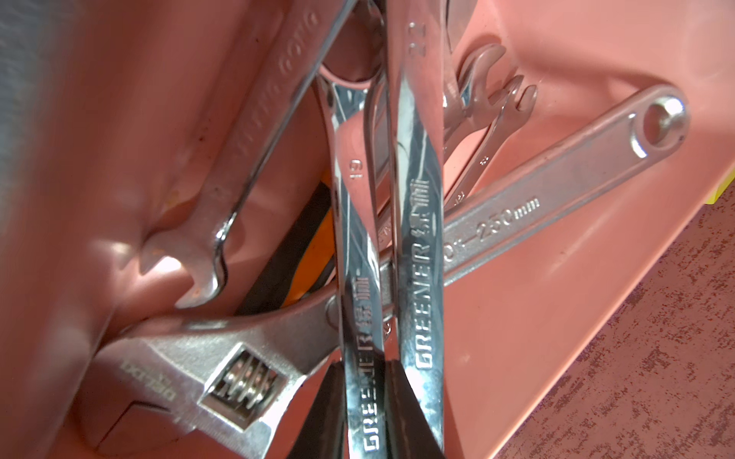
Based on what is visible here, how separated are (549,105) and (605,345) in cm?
57.5

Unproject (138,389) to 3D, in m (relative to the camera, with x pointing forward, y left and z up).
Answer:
(0.087, 0.077, -0.052)

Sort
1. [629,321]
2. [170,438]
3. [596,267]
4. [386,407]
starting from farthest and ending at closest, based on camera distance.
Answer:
[629,321] → [596,267] → [170,438] → [386,407]

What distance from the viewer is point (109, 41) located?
0.06 metres

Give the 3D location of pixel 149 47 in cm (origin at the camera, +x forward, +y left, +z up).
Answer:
(6.5, 5.4, 4.3)

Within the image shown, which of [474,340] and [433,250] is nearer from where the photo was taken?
[433,250]

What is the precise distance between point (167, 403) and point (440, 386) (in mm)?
95

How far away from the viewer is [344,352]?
0.275ft

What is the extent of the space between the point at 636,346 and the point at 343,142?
0.67m

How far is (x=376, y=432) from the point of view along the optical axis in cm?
6.3

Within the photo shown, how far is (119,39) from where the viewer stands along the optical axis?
6.1cm

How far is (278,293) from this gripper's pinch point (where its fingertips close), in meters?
0.04

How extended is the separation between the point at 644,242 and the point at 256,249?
0.16 meters

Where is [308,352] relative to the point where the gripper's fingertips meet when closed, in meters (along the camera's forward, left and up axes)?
(0.001, 0.021, 0.007)

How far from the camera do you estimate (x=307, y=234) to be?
0.352ft

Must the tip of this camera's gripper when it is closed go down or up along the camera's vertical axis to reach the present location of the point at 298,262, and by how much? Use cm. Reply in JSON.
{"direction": "up", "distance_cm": 3.7}

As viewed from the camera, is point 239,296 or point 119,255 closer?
point 119,255

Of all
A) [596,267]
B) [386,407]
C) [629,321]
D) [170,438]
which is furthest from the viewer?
[629,321]

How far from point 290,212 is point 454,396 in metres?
0.12

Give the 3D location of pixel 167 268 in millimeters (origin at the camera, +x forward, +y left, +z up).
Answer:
(91, 70, -14)

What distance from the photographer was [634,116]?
0.10 metres

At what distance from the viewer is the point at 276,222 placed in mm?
104

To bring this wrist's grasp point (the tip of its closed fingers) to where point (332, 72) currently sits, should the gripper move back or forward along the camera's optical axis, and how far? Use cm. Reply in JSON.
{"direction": "back", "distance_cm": 1.8}

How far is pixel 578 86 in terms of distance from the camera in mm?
126

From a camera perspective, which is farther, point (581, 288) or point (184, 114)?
point (581, 288)

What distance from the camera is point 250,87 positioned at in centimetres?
7.4
